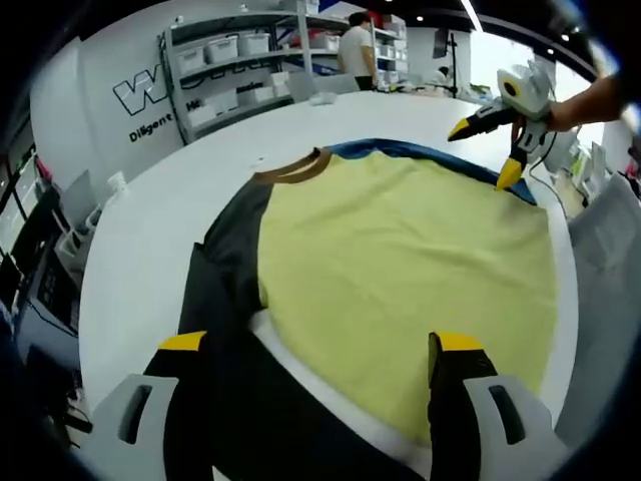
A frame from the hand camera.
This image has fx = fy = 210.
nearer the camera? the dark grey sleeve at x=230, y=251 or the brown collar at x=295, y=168 The dark grey sleeve.
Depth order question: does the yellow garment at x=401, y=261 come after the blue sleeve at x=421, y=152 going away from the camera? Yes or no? No.
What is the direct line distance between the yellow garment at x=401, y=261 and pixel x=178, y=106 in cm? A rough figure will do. About 247cm.
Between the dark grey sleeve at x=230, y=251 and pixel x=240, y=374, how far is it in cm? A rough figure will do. About 13cm.
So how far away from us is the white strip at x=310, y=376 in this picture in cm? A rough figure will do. About 13cm.
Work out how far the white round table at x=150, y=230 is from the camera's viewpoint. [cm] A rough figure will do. About 28cm.
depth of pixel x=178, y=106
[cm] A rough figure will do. About 148cm.
